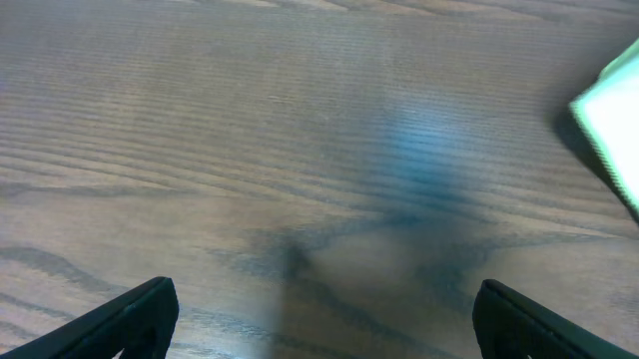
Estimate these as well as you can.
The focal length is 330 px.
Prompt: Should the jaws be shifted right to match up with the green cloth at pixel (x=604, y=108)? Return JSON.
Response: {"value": true}

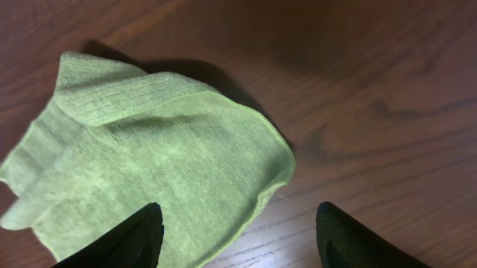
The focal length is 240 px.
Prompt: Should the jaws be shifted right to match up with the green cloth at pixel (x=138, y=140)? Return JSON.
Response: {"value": false}

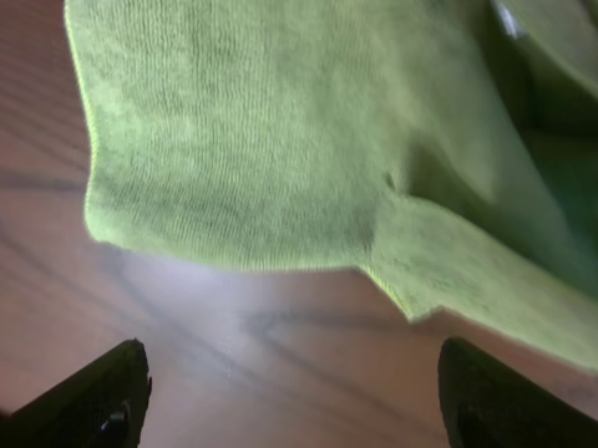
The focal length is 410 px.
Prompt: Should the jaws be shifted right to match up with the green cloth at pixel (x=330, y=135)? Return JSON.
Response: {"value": true}

